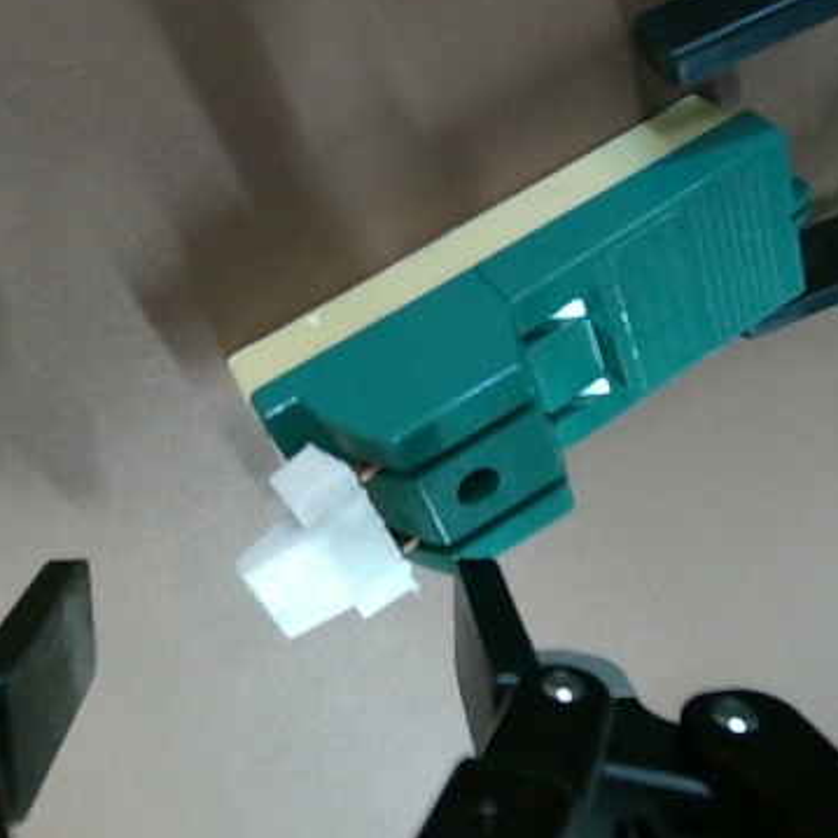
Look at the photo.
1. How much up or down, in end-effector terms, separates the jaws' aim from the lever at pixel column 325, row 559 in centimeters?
Up by 1.2 cm.
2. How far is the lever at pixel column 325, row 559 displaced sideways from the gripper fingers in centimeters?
Right by 0.9 cm.
